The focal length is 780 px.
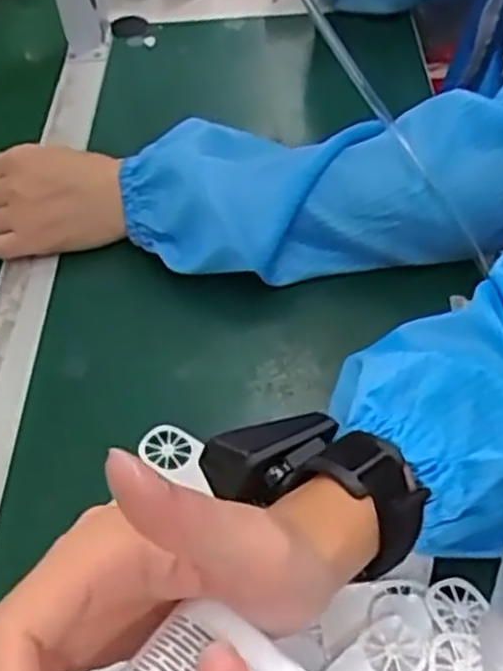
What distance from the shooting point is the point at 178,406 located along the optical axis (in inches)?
18.60

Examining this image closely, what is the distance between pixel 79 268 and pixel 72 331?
6.3cm

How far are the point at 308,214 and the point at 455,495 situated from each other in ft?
0.767

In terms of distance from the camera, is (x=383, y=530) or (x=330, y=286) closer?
(x=383, y=530)

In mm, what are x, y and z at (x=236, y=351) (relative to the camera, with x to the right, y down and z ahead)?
(-10, 10, 499)

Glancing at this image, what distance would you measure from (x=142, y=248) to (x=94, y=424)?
5.75 inches

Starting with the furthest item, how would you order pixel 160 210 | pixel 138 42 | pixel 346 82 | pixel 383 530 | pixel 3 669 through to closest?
pixel 138 42, pixel 346 82, pixel 160 210, pixel 383 530, pixel 3 669

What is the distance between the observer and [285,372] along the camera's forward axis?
1.596ft

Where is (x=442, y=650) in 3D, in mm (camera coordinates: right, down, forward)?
(86, 143, 357)

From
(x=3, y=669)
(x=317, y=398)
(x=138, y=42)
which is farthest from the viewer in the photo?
(x=138, y=42)

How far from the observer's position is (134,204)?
1.776 feet

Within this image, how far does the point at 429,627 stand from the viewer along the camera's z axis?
365 millimetres

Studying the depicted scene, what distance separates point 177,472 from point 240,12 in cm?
53.1

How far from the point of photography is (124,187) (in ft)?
1.776

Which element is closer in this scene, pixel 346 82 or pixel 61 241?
pixel 61 241

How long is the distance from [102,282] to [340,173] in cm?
18.0

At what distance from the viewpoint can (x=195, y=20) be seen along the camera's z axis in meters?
0.799

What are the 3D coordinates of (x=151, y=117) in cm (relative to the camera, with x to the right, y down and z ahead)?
(-9.3, -20.3, 72.2)

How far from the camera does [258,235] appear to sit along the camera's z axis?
0.501m

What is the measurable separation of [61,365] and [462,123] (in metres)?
0.295

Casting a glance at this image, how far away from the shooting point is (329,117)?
2.059 ft

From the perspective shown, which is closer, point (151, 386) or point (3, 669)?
point (3, 669)

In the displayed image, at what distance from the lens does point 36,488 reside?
0.433 m
